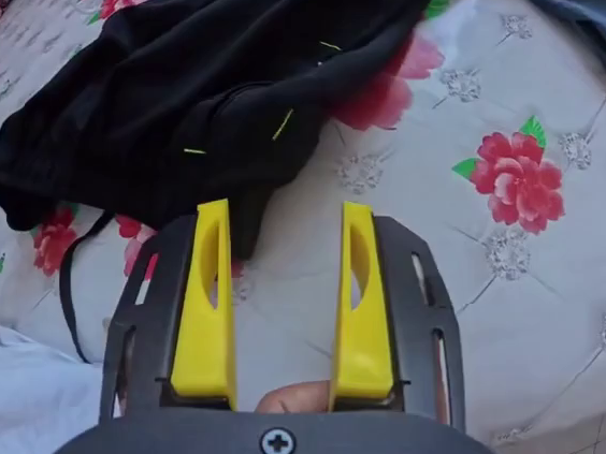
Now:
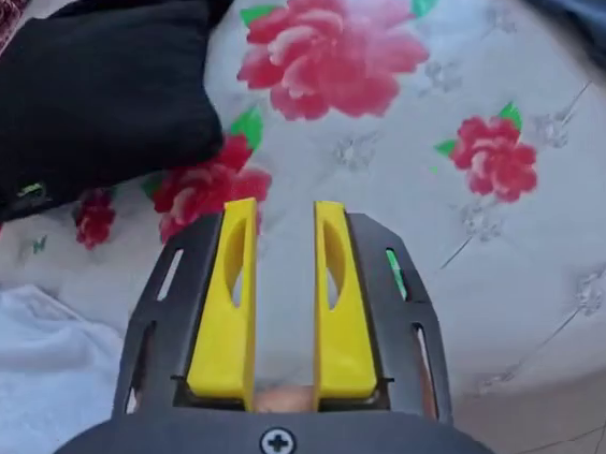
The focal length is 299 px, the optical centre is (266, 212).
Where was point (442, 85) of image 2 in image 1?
[459, 94]
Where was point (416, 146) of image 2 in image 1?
[432, 165]
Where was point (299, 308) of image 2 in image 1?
[292, 359]
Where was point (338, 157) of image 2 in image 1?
[341, 177]
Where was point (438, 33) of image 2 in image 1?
[452, 37]
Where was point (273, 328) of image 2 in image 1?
[260, 382]
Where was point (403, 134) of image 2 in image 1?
[417, 151]
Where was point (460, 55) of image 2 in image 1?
[476, 63]
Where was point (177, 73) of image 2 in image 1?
moved
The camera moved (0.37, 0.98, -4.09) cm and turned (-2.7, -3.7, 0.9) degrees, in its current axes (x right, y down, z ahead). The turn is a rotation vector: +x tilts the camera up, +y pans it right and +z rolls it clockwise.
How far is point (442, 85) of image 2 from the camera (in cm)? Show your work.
In image 1: (459, 94)
Lens distortion: too large to triangulate
Depth by eye: about 20.4 cm
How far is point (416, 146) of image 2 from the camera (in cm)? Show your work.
In image 1: (432, 165)
Lens distortion: too large to triangulate
Depth by eye: about 20.3 cm
